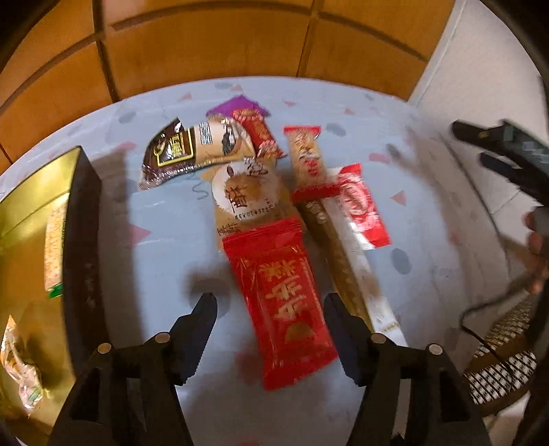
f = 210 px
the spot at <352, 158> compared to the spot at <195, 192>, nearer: The spot at <195, 192>.
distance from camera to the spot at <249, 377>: 0.126m.
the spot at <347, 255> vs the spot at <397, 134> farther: The spot at <397, 134>.
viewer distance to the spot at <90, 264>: 0.124m.
